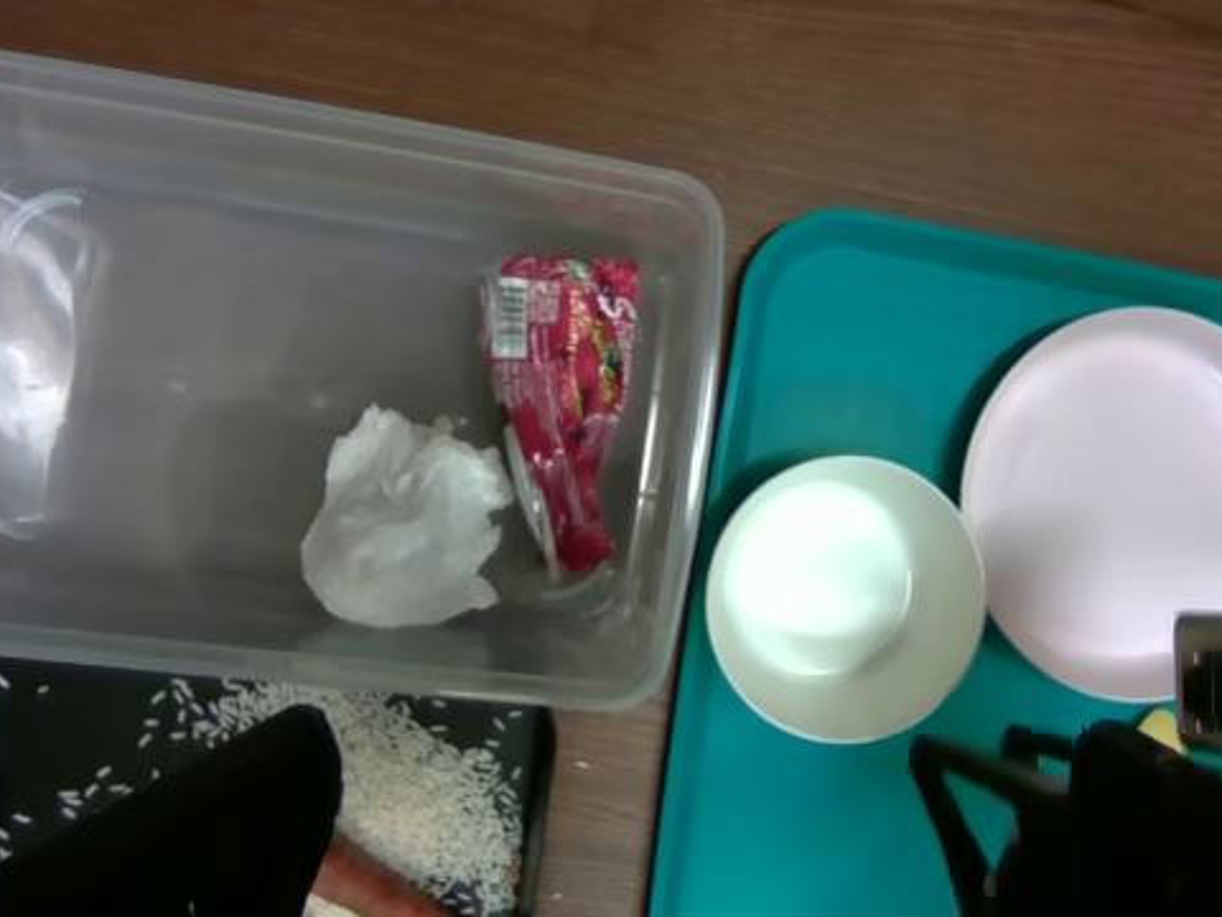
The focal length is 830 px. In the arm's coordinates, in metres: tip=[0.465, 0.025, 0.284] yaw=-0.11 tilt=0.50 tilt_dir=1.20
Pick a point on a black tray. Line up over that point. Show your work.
Black tray: pixel (42, 765)
Going straight down, the gripper lands at: (615, 546)
Offset right in the image ~ -0.247 m
Offset up in the image ~ -0.097 m
Image right, in the arm's axes = (cos(yaw), sin(yaw)) = (cos(-0.11), sin(-0.11)) = (0.994, -0.110)
Image up, in the arm's axes = (-sin(yaw), cos(yaw)) = (0.110, 0.994)
Move = offset right * image right + offset up * image up = -0.247 * (0.994, -0.110) + (-0.097) * (0.110, 0.994) = (-0.256, -0.069) m
New position = tip + move = (0.465, 0.025) + (-0.256, -0.069) = (0.209, -0.044) m
Length of the move = sqrt((-0.256)**2 + (-0.069)**2) = 0.265 m
Already lined up (within 0.02 m)? 0.265 >= 0.02, so no
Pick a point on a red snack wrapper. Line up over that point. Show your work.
Red snack wrapper: pixel (566, 383)
Going straight down, the gripper lands at: (615, 546)
Offset right in the image ~ -0.023 m
Offset up in the image ~ 0.073 m
Image right, in the arm's axes = (cos(yaw), sin(yaw)) = (cos(-0.11), sin(-0.11)) = (0.994, -0.110)
Image up, in the arm's axes = (-sin(yaw), cos(yaw)) = (0.110, 0.994)
Move = offset right * image right + offset up * image up = -0.023 * (0.994, -0.110) + 0.073 * (0.110, 0.994) = (-0.015, 0.075) m
New position = tip + move = (0.465, 0.025) + (-0.015, 0.075) = (0.450, 0.100) m
Length of the move = sqrt((-0.015)**2 + 0.075**2) = 0.076 m
Already lined up (within 0.02 m)? 0.076 >= 0.02, so no
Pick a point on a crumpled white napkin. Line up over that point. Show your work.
Crumpled white napkin: pixel (411, 520)
Going straight down, the gripper lands at: (615, 546)
Offset right in the image ~ -0.080 m
Offset up in the image ~ 0.014 m
Image right, in the arm's axes = (cos(yaw), sin(yaw)) = (cos(-0.11), sin(-0.11)) = (0.994, -0.110)
Image up, in the arm's axes = (-sin(yaw), cos(yaw)) = (0.110, 0.994)
Move = offset right * image right + offset up * image up = -0.080 * (0.994, -0.110) + 0.014 * (0.110, 0.994) = (-0.078, 0.023) m
New position = tip + move = (0.465, 0.025) + (-0.078, 0.023) = (0.387, 0.048) m
Length of the move = sqrt((-0.078)**2 + 0.023**2) = 0.081 m
Already lined up (within 0.02 m)? 0.081 >= 0.02, so no
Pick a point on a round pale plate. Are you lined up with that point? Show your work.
Round pale plate: pixel (1136, 497)
Going straight down, the gripper lands at: (615, 546)
Offset right in the image ~ 0.259 m
Offset up in the image ~ 0.026 m
Image right, in the arm's axes = (cos(yaw), sin(yaw)) = (cos(-0.11), sin(-0.11)) = (0.994, -0.110)
Image up, in the arm's axes = (-sin(yaw), cos(yaw)) = (0.110, 0.994)
Move = offset right * image right + offset up * image up = 0.259 * (0.994, -0.110) + 0.026 * (0.110, 0.994) = (0.260, -0.003) m
New position = tip + move = (0.465, 0.025) + (0.260, -0.003) = (0.725, 0.022) m
Length of the move = sqrt(0.260**2 + (-0.003)**2) = 0.260 m
Lined up (within 0.02 m)? 0.260 >= 0.02, so no
